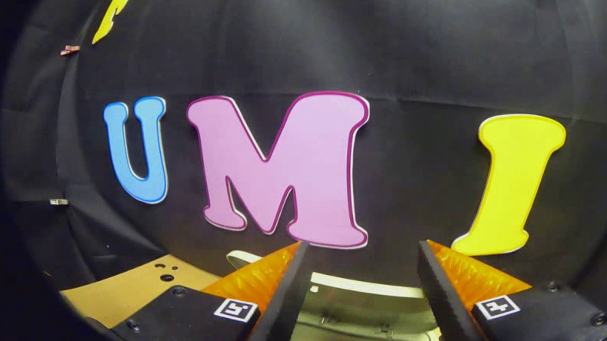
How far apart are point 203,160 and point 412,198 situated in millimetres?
385

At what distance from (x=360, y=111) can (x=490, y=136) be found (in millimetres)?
192

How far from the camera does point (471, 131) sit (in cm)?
27.6

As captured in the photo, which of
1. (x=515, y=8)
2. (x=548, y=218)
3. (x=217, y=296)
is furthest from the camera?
(x=548, y=218)

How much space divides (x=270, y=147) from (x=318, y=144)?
0.268ft

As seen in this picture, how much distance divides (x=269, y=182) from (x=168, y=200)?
33.2 centimetres

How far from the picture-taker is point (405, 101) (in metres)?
0.30

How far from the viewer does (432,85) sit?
280 mm

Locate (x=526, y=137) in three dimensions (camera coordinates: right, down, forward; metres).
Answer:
(0.309, -0.042, 0.238)

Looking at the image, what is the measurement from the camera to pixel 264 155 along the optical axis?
406 millimetres

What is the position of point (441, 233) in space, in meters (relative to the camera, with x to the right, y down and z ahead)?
(0.217, 0.125, 0.349)

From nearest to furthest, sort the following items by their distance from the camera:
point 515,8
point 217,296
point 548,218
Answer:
1. point 217,296
2. point 515,8
3. point 548,218

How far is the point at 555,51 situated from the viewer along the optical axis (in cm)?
17.7

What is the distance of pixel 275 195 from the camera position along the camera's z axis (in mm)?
424

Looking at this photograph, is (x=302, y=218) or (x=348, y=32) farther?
(x=302, y=218)

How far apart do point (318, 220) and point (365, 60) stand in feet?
0.97

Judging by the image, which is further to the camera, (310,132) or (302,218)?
(302,218)

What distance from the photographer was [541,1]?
0.15 meters

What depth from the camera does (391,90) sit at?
0.30m

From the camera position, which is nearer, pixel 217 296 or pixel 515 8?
pixel 217 296

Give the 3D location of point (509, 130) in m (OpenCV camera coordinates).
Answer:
(0.279, -0.056, 0.247)

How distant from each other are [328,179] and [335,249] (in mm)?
162

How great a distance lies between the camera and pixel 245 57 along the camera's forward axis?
1.230 ft
